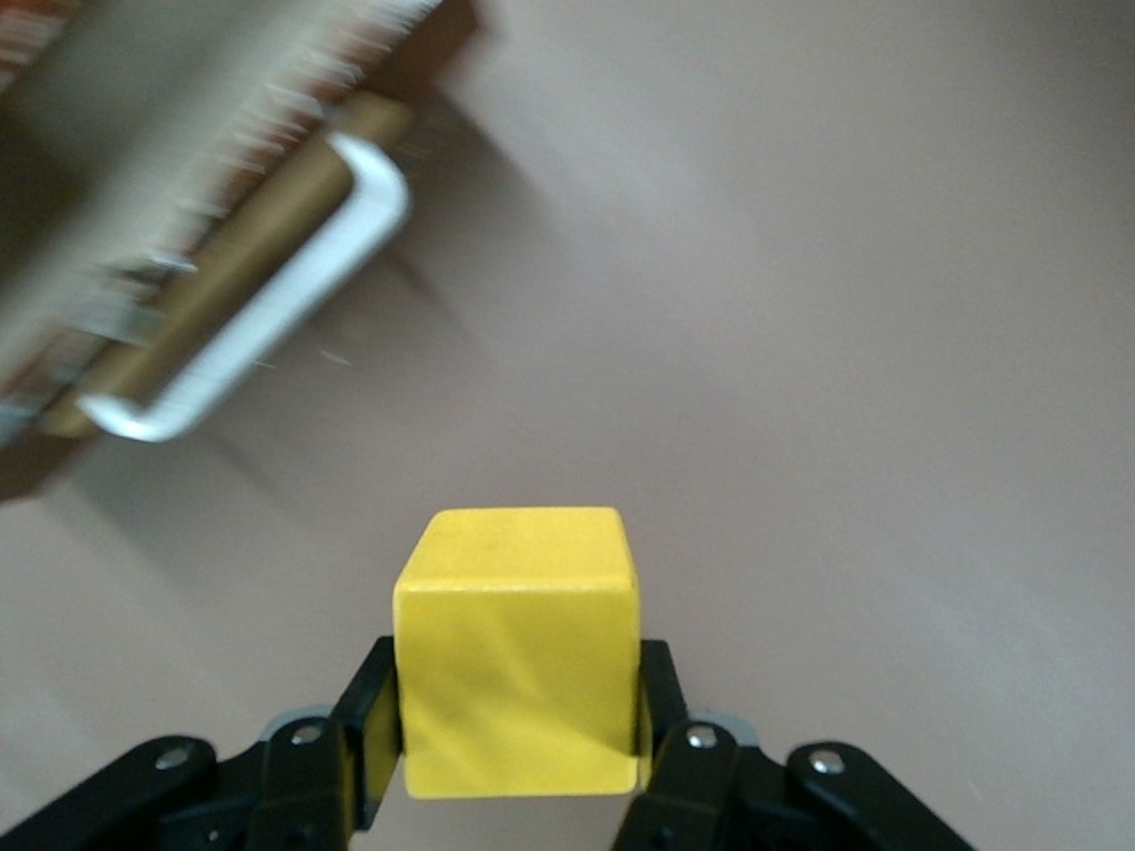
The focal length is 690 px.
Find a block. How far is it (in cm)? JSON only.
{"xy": [516, 651], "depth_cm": 14.1}
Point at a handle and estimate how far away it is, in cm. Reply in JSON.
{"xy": [268, 311], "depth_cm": 29.4}
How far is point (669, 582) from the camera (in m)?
0.451
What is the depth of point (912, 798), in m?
0.099
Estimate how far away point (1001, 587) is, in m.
0.444
